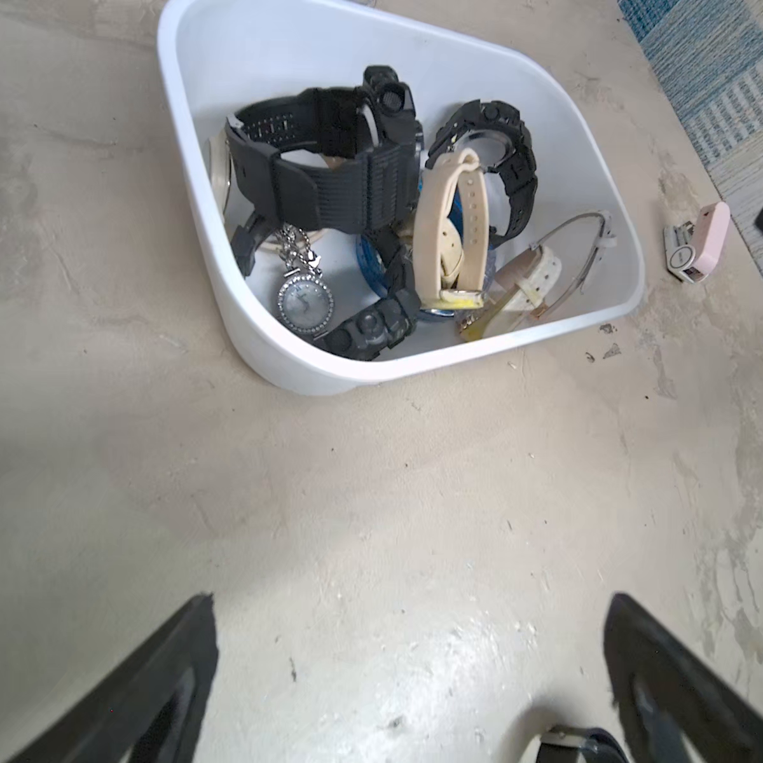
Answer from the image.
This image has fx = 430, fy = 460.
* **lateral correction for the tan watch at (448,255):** right
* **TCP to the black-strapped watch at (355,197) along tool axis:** 10.3 centimetres
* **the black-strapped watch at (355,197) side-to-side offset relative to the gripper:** 2.1 centimetres to the left
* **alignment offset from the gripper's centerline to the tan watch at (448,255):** 1.6 centimetres to the right, 4.5 centimetres up
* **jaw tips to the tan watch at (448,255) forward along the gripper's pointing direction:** 12.9 centimetres
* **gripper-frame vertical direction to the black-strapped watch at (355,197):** up
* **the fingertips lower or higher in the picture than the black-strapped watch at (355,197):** lower
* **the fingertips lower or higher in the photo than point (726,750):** higher
